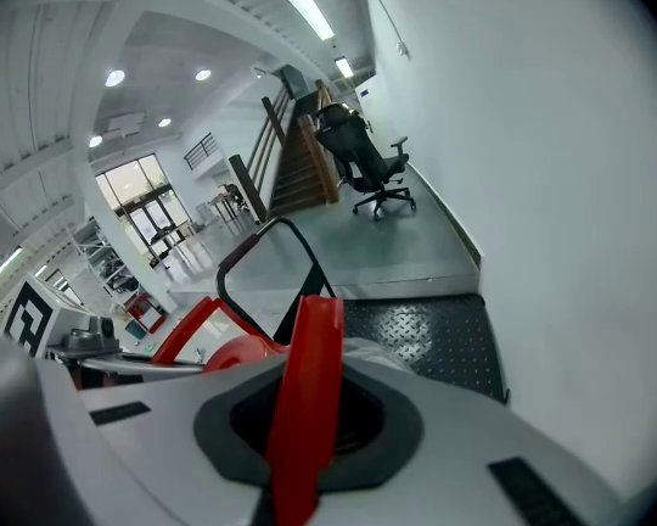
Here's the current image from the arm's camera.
1. Is an office chair in the frame?
Yes
2. In this picture, how far from the camera is point x=473, y=257, in meters? Digits only.
0.87
